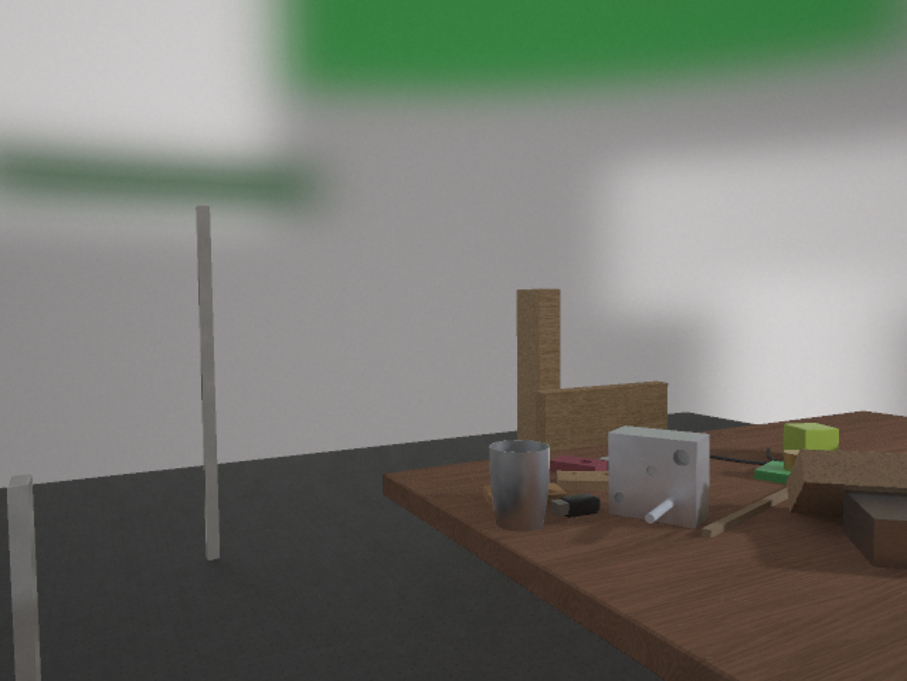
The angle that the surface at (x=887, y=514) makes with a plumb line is 88°.
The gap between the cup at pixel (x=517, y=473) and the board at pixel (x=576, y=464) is 7.2 in.
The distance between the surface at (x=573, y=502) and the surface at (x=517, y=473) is 3.5 in.
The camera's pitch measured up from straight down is 87°.
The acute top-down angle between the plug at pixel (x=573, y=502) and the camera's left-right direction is 23°.
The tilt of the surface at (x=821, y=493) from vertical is 52°.
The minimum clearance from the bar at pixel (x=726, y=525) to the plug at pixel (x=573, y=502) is 4.4 in.
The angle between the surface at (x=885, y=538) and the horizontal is 90°.
